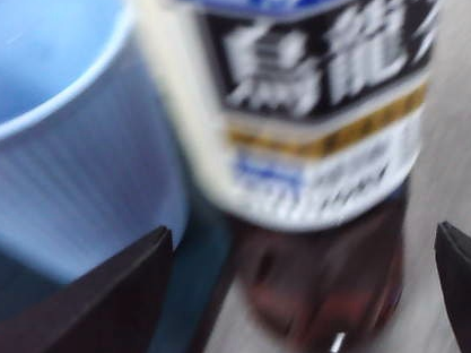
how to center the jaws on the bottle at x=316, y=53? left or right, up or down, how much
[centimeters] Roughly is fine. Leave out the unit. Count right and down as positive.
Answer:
0, -5
